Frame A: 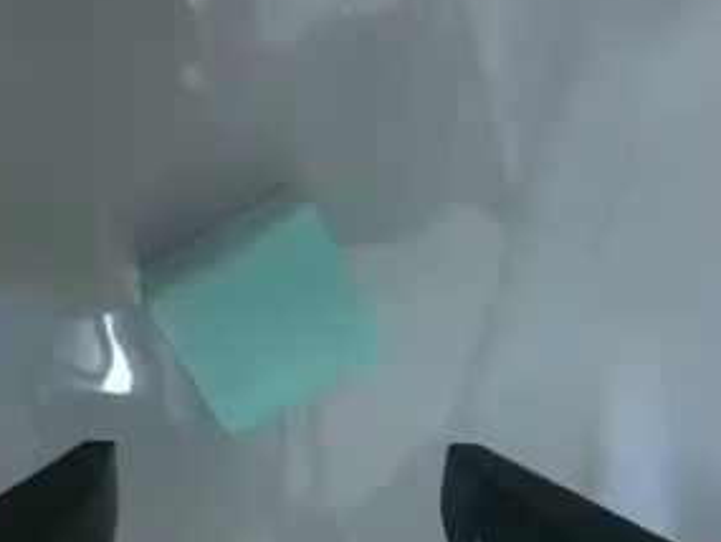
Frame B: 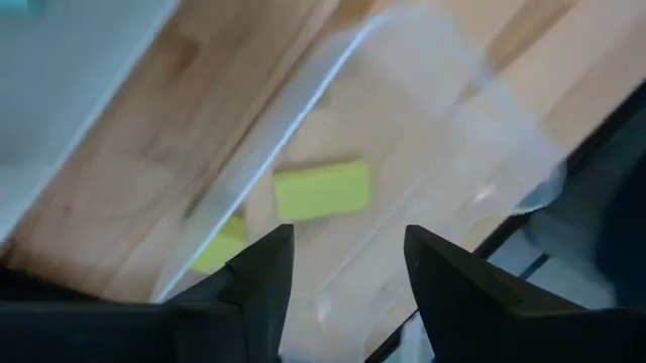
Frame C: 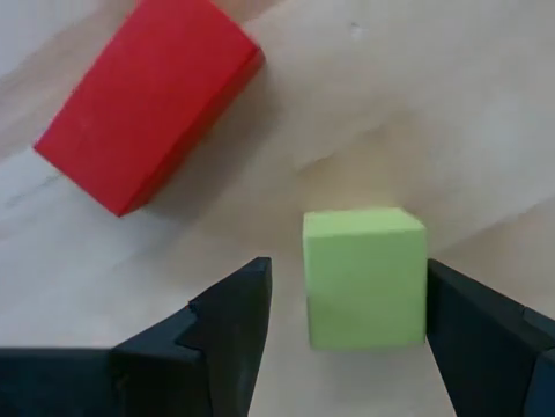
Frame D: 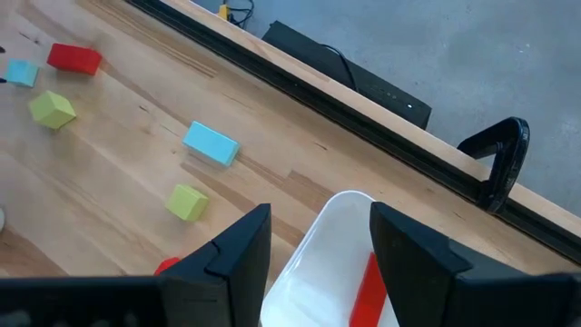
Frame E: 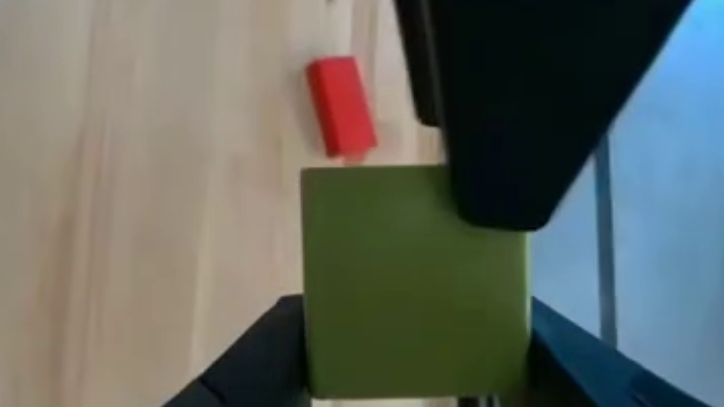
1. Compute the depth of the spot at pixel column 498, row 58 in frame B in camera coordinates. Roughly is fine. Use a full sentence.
The camera depth at the spot at pixel column 498, row 58 in frame B is 0.21 meters.
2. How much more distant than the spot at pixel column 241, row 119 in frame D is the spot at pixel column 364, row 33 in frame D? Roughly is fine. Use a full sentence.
From the camera, the spot at pixel column 364, row 33 in frame D is more distant than the spot at pixel column 241, row 119 in frame D by 0.93 meters.
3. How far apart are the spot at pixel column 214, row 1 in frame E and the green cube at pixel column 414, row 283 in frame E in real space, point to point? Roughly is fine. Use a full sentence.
The Euclidean distance from the spot at pixel column 214, row 1 in frame E to the green cube at pixel column 414, row 283 in frame E measures 0.34 meters.
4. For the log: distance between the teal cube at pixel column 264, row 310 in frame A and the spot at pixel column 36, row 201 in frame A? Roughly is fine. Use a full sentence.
The segment joining the teal cube at pixel column 264, row 310 in frame A and the spot at pixel column 36, row 201 in frame A has a length of 0.04 meters.
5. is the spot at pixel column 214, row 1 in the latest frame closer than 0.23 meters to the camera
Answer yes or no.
No
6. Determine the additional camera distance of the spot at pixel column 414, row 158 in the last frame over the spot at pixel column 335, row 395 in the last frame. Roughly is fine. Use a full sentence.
From the camera, the spot at pixel column 414, row 158 in the last frame is more distant than the spot at pixel column 335, row 395 in the last frame by 0.37 meters.
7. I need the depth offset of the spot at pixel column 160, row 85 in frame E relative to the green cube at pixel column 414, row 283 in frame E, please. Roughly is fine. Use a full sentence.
Relative to the green cube at pixel column 414, row 283 in frame E, the spot at pixel column 160, row 85 in frame E is further back by 0.27 meters.
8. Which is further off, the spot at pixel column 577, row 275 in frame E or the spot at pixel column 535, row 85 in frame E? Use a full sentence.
Checking the spot at pixel column 577, row 275 in frame E against the spot at pixel column 535, row 85 in frame E, the farther from the camera turns out to be the spot at pixel column 577, row 275 in frame E.
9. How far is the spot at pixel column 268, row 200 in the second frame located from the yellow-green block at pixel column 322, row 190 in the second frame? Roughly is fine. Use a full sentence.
The distance of the spot at pixel column 268, row 200 in the second frame from the yellow-green block at pixel column 322, row 190 in the second frame is about 0.04 meters.
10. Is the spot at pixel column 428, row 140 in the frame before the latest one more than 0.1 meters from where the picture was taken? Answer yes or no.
Yes
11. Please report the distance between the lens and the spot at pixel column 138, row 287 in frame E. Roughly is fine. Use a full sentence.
The spot at pixel column 138, row 287 in frame E is at a depth of 0.33 meters.
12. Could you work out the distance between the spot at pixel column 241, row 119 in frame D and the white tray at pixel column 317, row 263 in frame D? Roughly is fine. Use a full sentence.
The segment joining the spot at pixel column 241, row 119 in frame D and the white tray at pixel column 317, row 263 in frame D has a length of 0.19 meters.
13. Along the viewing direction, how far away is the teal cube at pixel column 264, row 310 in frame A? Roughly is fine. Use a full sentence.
The distance between the camera and the teal cube at pixel column 264, row 310 in frame A comes out to 0.13 meters.
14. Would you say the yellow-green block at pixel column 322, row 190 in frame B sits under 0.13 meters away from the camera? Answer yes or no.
No
